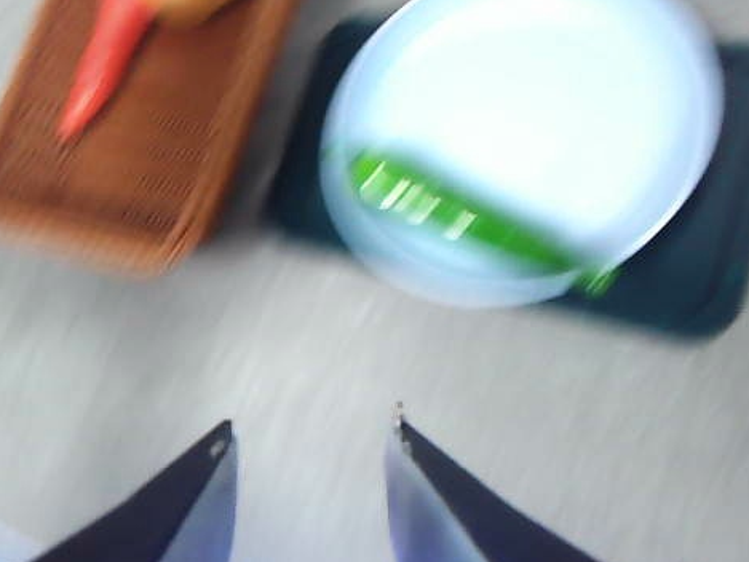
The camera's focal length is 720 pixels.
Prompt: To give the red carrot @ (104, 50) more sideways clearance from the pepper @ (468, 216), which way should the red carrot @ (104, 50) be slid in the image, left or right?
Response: left

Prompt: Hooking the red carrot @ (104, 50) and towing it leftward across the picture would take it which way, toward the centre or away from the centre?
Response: away from the centre

